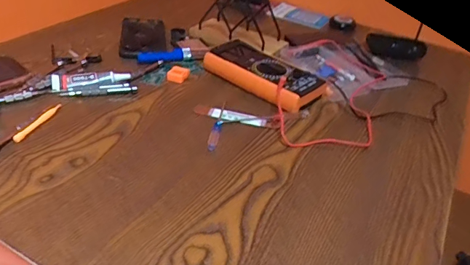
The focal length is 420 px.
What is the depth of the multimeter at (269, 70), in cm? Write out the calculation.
Edges: (210, 49), (314, 99)
Physical size across the line of sight ≈ 17.9 cm
Apparent size = sqrt((314 - 210)^2 + (99 - 49)^2) = 115 px
Depth = focal length * physical size / apparent size = 420 * 17.9 / 115 = 65.4 cm
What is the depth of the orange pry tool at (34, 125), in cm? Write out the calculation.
Edges: (13, 141), (61, 104)
Physical size across the line of sight ≈ 7.4 cm
Apparent size = sqrt((61 - 13)^2 + (141 - 104)^2) = 61 px
Depth = focal length * physical size / apparent size = 420 * 7.4 / 61 = 51.0 cm
